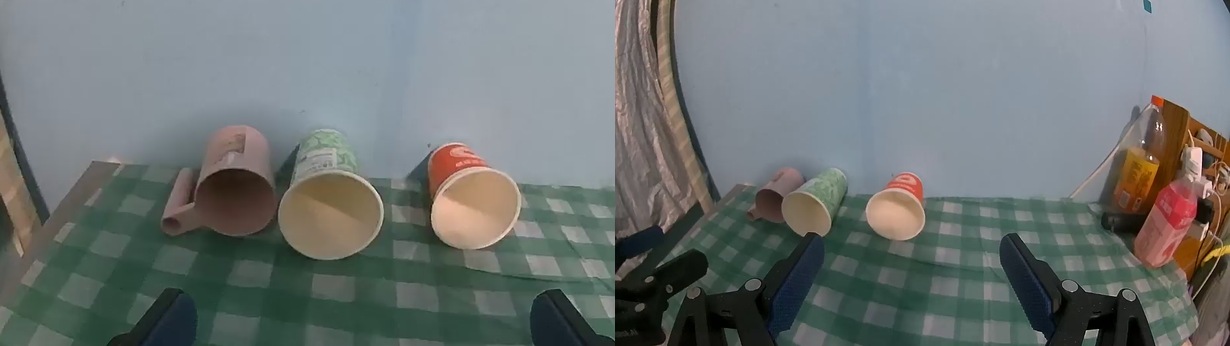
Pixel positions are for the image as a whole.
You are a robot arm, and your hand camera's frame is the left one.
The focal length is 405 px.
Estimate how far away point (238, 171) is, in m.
0.382
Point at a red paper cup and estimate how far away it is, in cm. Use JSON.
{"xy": [473, 198], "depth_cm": 37.9}
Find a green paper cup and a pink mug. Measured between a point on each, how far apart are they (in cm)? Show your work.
Green paper cup: pixel (330, 206), depth ≈ 35.1 cm
Pink mug: pixel (233, 184), depth ≈ 37.8 cm
Gap in the image plane ≈ 9.8 cm
Depth gap = 37.8 − 35.1 = 2.7 cm
Total distance = √(gap in the image plane² + depth gap²) = √(9.8² + 2.7²) = 10.2 cm
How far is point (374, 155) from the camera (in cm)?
46.0
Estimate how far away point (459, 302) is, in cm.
32.2
